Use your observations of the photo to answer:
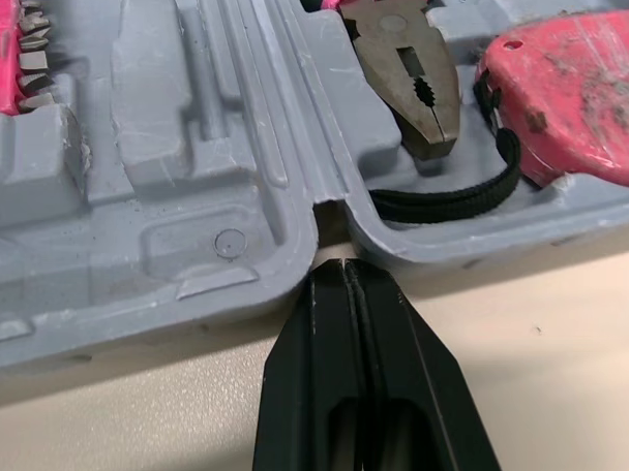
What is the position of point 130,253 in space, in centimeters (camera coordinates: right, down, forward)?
(-4.3, 0.4, 9.3)

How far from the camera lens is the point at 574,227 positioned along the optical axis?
0.297 ft

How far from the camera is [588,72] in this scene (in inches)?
4.31

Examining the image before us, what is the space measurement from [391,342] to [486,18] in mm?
113

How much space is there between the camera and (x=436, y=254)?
0.086 metres

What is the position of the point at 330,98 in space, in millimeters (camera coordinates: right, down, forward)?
(4, -37, 108)

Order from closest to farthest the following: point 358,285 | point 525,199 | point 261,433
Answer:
point 261,433, point 358,285, point 525,199

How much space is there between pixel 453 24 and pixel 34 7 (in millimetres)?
129

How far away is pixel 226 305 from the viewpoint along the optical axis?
0.251 ft

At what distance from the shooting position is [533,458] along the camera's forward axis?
0.290ft

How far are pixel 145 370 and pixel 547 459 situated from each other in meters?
0.093

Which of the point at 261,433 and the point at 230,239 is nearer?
the point at 261,433

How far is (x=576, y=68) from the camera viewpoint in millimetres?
110

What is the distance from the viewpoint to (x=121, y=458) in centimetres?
8.4

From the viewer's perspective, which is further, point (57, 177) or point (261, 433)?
point (57, 177)

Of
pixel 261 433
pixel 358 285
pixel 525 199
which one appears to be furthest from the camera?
pixel 525 199

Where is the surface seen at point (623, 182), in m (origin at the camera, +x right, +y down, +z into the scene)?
(0.077, -0.013, 0.099)

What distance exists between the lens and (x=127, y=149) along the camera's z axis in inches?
3.74

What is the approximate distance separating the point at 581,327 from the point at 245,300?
8.5 centimetres

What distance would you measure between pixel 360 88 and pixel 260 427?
8.7 centimetres

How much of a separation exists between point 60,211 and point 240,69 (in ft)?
0.193

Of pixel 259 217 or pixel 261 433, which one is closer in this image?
pixel 261 433

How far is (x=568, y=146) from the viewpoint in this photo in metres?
0.100
